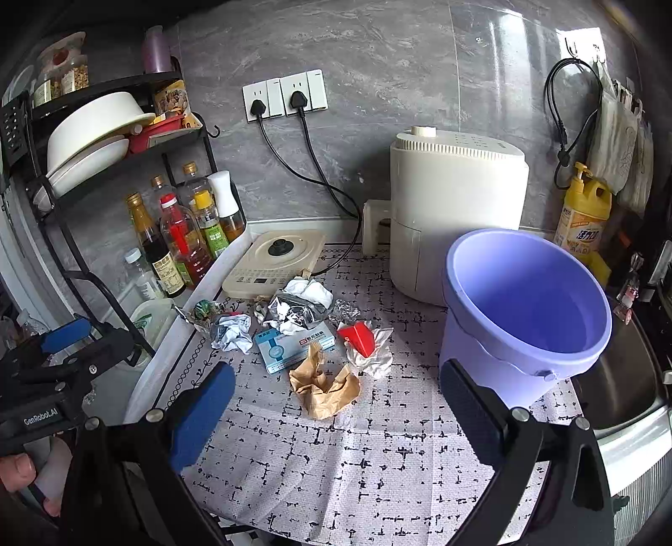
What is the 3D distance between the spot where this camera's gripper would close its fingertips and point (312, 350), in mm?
185

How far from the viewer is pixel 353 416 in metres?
0.285

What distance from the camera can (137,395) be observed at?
29.2 centimetres

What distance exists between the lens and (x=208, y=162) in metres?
0.521

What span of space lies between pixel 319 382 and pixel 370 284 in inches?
8.72

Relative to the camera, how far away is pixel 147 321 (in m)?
0.414

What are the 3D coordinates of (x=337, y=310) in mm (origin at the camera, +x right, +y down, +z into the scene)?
(2, 32, 376)

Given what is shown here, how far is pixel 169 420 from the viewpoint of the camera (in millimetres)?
65

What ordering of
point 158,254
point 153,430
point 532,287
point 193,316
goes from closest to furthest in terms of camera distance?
point 153,430 < point 532,287 < point 193,316 < point 158,254

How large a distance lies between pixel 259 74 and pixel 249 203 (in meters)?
0.323

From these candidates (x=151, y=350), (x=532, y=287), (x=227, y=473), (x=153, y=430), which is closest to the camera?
(x=153, y=430)

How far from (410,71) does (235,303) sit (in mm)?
561

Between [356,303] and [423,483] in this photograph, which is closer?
[423,483]

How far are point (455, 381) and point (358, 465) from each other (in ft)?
0.704

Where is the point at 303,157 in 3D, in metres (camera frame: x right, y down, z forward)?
(-0.069, -0.279, 0.499)

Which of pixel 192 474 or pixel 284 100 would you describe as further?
pixel 284 100

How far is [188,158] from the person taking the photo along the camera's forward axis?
51.7cm

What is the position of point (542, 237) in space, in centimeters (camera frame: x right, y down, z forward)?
(50.4, -12.4, 47.1)

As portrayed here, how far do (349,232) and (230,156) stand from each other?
13.37 inches

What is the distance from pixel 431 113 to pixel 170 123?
50.9cm

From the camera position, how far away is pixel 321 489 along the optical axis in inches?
8.55

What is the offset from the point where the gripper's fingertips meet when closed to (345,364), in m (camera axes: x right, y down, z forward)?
(0.012, 0.069, 0.216)

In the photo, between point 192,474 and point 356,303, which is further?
point 356,303

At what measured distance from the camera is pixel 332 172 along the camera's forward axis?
513 millimetres

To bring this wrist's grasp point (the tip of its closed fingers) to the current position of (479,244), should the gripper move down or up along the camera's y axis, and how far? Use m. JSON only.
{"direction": "up", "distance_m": 0.087}

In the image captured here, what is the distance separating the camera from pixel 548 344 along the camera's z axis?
0.810 feet

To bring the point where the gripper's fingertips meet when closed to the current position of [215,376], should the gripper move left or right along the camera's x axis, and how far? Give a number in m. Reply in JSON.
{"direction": "left", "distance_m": 0.051}
